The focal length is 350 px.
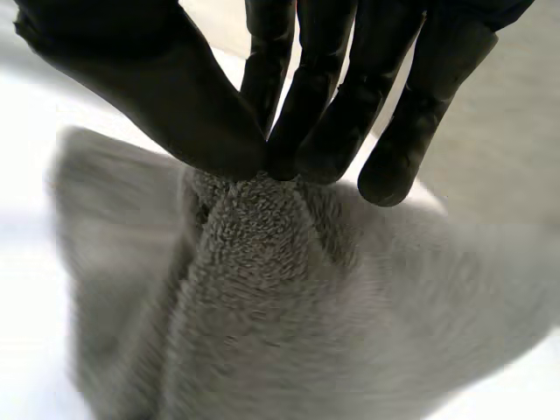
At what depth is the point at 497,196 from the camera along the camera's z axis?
0.63 m

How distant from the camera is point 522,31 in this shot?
61.4cm

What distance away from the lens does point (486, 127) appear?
2.129 ft

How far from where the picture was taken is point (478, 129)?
661 mm

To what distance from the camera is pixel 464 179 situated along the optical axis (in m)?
0.67

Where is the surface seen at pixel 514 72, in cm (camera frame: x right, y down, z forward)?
(43.1, -24.6, 62.1)

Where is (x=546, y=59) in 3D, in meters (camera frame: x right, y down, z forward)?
(0.461, -0.252, 0.584)

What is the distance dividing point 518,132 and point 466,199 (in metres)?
0.14

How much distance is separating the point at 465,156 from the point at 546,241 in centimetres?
20.8

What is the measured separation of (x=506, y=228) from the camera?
599 mm

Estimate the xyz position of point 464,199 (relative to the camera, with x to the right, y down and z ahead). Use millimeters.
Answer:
(366, -14, 671)

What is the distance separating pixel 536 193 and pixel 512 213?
4.9cm

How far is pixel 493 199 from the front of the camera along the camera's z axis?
0.63m

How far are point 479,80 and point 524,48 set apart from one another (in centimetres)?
8.1

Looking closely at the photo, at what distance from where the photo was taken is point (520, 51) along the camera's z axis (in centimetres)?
61.6

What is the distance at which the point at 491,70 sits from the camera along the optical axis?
0.65 m
